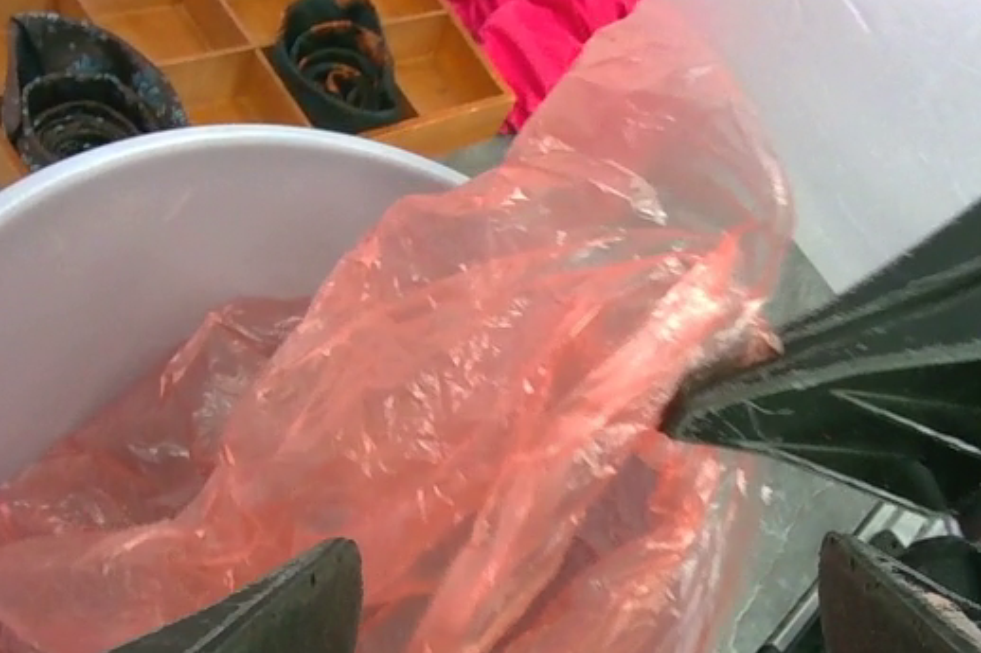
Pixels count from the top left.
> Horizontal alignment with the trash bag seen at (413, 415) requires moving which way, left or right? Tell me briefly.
In this image, the trash bag seen at (413, 415) sits on the gripper's left.
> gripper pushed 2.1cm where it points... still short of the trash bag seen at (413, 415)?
yes
